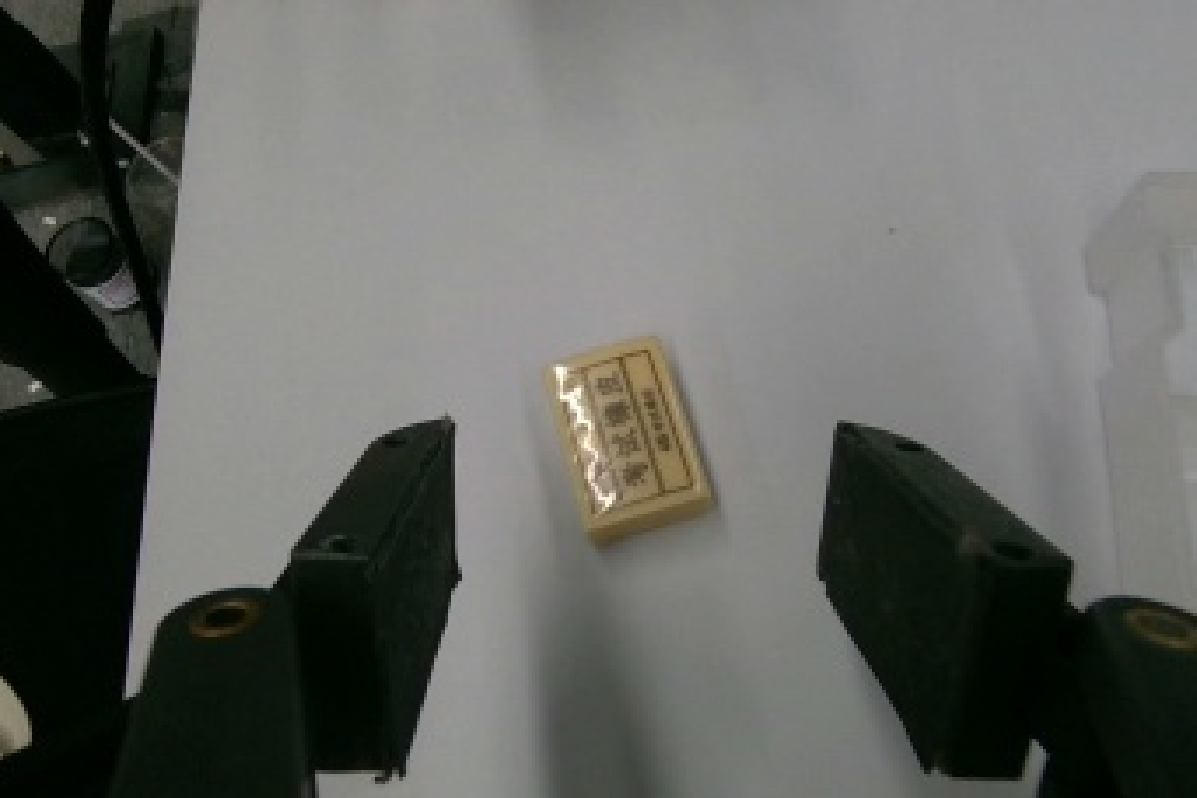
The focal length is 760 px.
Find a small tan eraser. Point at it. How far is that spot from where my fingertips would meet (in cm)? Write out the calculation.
Where the fingertips would meet: at (626, 464), depth ~ 11.2 cm
Small tan eraser: at (631, 435), depth ~ 13.4 cm
Forward = object depth - fingertip depth = 13.4 - 11.2 = 2.2 cm
Right of the fingertips ~ 0.3 cm
Down from the fingertips ~ -0.4 cm
Total distance = sqrt(forward**2 + right**2 + down**2) = sqrt(2.2**2 + 0.3**2 + (-0.4)**2) = 2.3 cm
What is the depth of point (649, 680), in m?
0.131
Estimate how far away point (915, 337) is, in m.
0.147
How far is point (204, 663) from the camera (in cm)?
5.9
